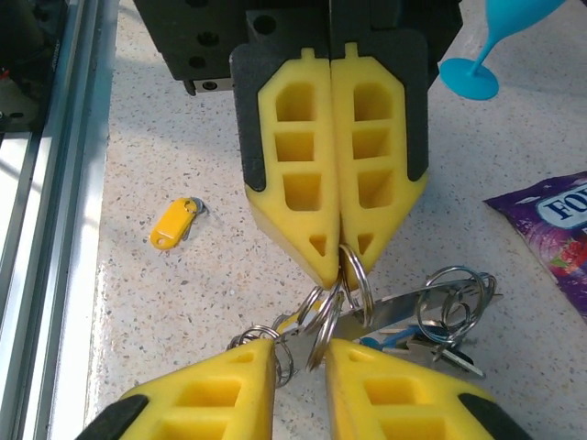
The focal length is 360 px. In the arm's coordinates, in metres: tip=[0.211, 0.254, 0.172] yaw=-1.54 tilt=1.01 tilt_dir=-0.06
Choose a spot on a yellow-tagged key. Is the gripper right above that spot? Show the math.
Yellow-tagged key: pixel (174, 225)
Going straight down, the gripper lands at: (262, 406)
Offset right in the image ≈ -0.075 m
Offset up in the image ≈ 0.127 m
Image right, in the arm's axes = (cos(yaw), sin(yaw)) = (cos(-1.54), sin(-1.54)) = (0.031, -1.000)
Image up, in the arm's axes = (-sin(yaw), cos(yaw)) = (1.000, 0.031)
Move = offset right * image right + offset up * image up = -0.075 * (0.031, -1.000) + 0.127 * (1.000, 0.031) = (0.125, 0.079) m
Target = tip + move = (0.211, 0.254) + (0.125, 0.079) = (0.336, 0.333) m
Length of the move = sqrt(0.125^2 + 0.079^2) = 0.148 m
Lined up (within 0.02 m)? 0.148 >= 0.02, so no
